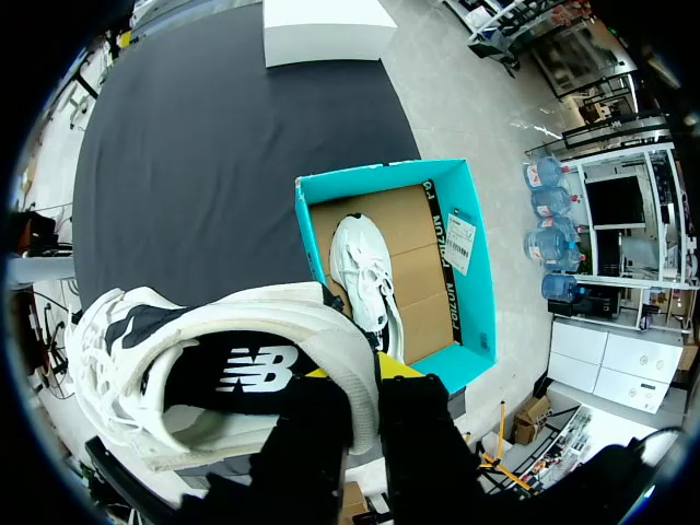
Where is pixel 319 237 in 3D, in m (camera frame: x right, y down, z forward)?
(-0.087, -0.059, 0.421)

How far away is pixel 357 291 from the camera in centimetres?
36.7

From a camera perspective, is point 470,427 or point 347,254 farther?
point 470,427

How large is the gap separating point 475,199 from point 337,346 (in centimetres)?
36.4

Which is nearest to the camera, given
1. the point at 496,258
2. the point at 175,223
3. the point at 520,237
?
the point at 175,223

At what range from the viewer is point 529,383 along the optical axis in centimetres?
194.2

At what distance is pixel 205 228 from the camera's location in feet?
1.16

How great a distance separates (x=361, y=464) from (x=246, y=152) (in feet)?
2.72

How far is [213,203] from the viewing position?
0.36m

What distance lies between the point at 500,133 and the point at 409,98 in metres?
1.01

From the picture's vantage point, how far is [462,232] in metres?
0.41

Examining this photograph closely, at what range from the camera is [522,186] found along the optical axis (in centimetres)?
170.3

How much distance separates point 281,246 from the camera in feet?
1.33

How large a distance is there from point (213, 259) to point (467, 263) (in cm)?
48.8

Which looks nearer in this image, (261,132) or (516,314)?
(261,132)

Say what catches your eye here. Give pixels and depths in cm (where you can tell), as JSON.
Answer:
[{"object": "shoebox", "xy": [376, 177], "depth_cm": 34.4}, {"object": "white box", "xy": [329, 27]}, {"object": "sneaker", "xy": [218, 372]}]

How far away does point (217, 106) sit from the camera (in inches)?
13.08

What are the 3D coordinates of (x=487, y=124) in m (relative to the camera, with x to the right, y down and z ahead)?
(1.100, -1.322, 1.571)
